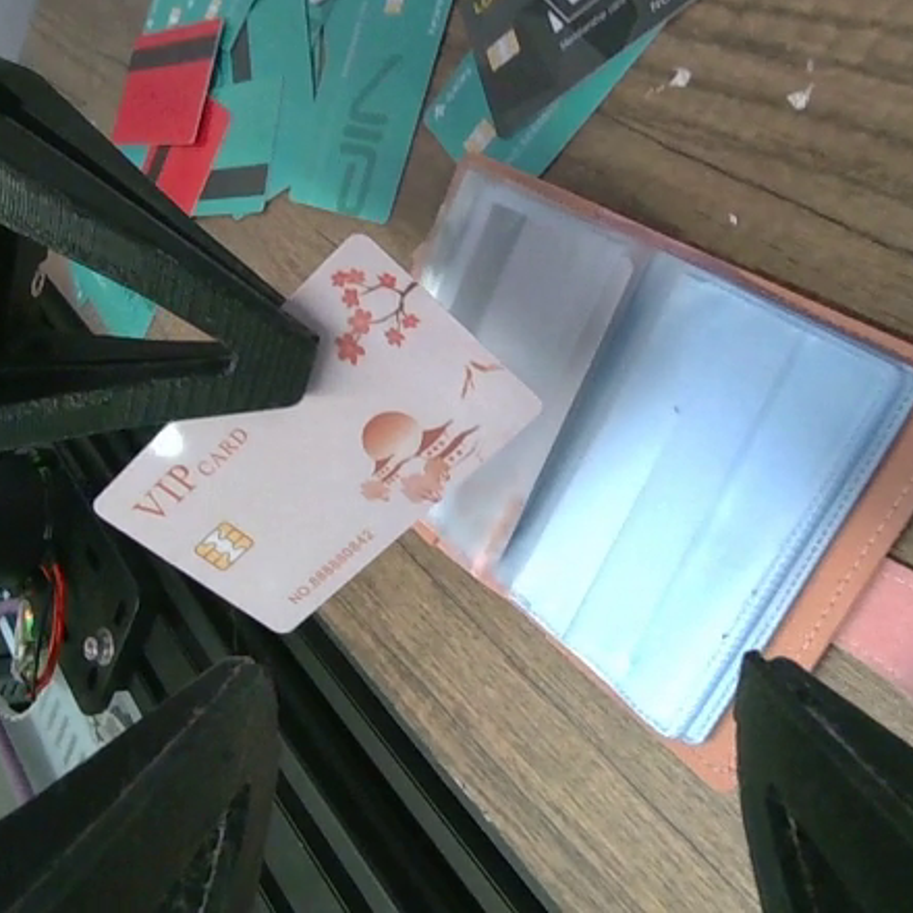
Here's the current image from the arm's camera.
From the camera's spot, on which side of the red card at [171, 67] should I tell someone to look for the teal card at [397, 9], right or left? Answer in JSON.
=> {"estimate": "right"}
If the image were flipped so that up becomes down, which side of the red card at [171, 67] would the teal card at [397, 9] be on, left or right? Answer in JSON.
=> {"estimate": "right"}
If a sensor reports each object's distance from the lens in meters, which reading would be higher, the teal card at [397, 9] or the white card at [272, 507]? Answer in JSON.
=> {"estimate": "the teal card"}
